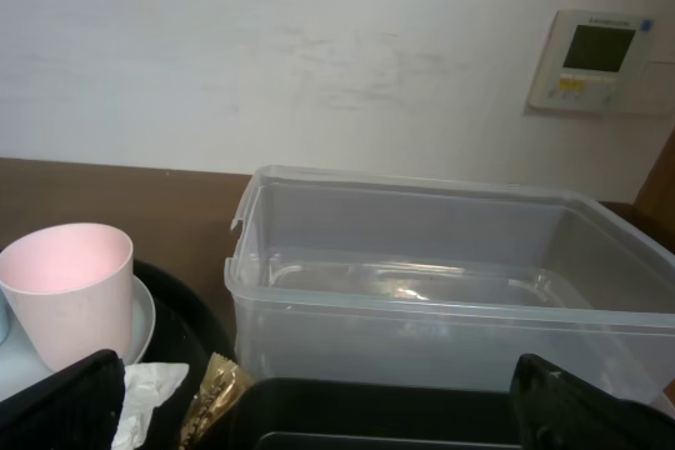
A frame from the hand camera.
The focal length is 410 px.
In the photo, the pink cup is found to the left of the gripper.
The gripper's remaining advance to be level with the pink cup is 183 mm.
